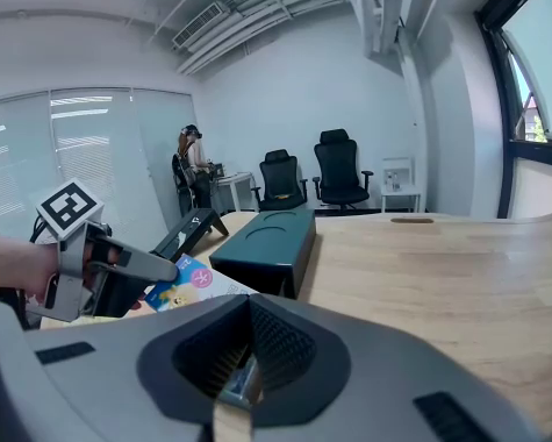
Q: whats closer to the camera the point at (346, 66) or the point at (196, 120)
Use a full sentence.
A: Of the point at (196, 120) and the point at (346, 66), the one nearer the lens is the point at (346, 66).
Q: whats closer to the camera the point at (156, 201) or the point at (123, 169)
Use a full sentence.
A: Of the point at (123, 169) and the point at (156, 201), the one nearer the lens is the point at (123, 169).
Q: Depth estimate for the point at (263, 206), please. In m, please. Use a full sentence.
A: From where the picture was taken, the point at (263, 206) is about 2.11 meters away.
